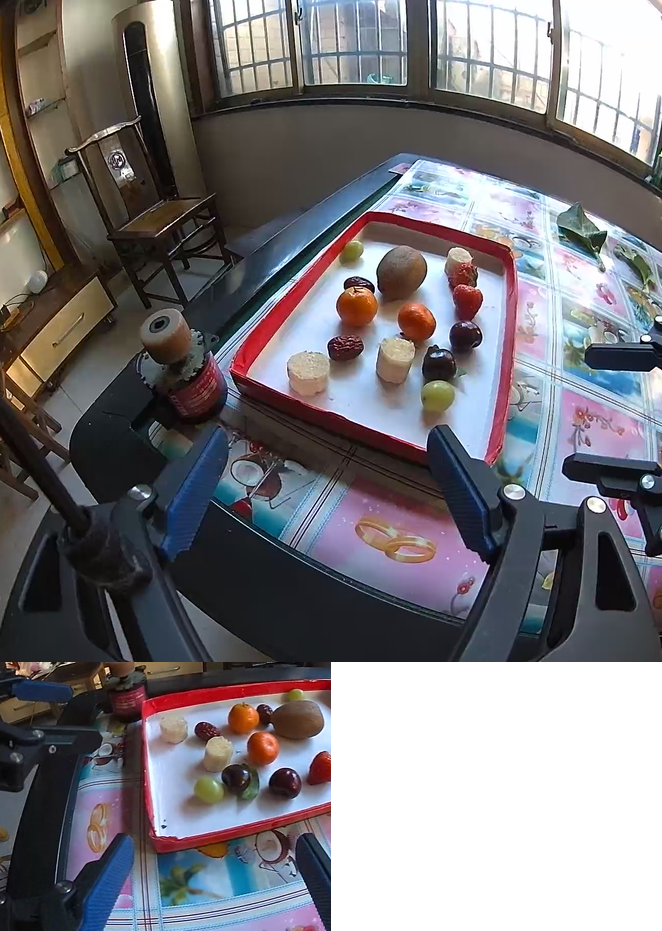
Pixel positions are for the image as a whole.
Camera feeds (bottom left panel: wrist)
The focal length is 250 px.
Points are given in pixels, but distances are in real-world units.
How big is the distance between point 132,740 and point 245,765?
146mm

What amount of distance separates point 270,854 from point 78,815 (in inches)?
7.14

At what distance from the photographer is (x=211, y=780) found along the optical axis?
0.700 ft

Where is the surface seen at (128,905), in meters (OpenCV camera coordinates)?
(-0.031, 0.084, 0.181)

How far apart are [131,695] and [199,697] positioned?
0.292 ft

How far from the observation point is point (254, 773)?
0.732 ft

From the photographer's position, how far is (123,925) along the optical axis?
171 mm

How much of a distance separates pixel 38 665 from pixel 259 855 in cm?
212.8

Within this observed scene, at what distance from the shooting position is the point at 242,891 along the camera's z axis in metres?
0.175

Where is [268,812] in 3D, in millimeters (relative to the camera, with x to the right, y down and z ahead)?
(90, 15, 208)

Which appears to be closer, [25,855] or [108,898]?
[108,898]

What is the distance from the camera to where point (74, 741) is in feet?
0.481

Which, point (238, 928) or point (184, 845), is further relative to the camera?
point (184, 845)

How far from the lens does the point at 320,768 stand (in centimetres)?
20.3

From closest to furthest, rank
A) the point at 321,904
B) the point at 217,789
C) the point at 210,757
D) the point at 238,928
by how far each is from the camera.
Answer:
1. the point at 321,904
2. the point at 238,928
3. the point at 217,789
4. the point at 210,757

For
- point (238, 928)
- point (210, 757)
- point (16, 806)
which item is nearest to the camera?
point (238, 928)

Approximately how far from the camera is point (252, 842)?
19.7 cm

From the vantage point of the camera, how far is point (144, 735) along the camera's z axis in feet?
0.833

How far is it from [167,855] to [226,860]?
0.048 meters

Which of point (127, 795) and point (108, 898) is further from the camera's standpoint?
point (127, 795)

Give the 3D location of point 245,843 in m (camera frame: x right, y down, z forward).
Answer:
(0.065, 0.040, 0.198)

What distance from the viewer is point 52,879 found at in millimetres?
197

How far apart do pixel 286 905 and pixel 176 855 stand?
0.096m
